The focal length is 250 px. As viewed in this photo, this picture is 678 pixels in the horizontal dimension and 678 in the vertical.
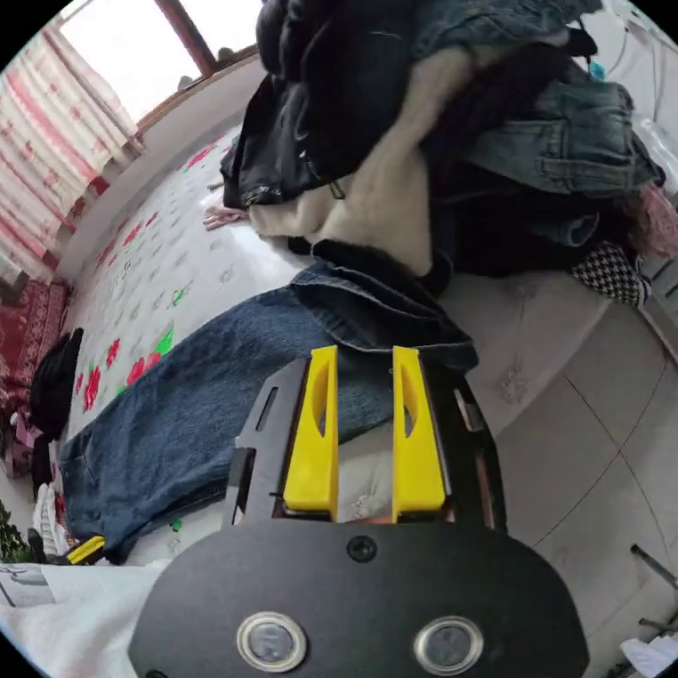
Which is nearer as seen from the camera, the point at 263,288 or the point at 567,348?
the point at 567,348

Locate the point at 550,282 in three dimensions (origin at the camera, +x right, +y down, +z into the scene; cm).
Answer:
(27.4, -7.9, 25.2)

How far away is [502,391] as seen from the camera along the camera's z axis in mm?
231

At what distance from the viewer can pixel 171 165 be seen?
4.476ft

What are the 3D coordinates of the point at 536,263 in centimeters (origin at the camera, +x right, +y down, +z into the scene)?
(24.5, -9.8, 24.6)

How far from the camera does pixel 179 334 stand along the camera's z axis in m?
0.452

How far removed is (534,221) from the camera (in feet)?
0.712

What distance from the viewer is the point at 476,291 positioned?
28.2 centimetres

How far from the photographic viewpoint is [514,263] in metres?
0.257

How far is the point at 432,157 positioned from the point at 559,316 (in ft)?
0.781

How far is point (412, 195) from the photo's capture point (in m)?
0.193

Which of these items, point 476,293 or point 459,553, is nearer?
point 459,553

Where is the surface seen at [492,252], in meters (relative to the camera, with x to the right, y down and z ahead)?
(0.186, -0.109, 0.263)

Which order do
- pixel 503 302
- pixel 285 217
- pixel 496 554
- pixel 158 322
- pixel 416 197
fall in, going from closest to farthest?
pixel 496 554, pixel 416 197, pixel 503 302, pixel 285 217, pixel 158 322

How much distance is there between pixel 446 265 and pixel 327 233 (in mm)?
141

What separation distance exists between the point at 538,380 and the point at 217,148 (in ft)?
5.587

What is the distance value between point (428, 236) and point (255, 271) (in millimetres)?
323

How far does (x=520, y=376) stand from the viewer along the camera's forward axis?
0.753ft

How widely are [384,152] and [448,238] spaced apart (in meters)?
0.133

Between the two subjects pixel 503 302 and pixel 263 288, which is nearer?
pixel 503 302

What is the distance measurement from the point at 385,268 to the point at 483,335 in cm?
13.6

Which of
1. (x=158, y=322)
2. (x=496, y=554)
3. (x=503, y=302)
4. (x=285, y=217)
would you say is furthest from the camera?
(x=158, y=322)

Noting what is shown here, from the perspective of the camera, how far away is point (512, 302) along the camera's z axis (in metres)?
0.261
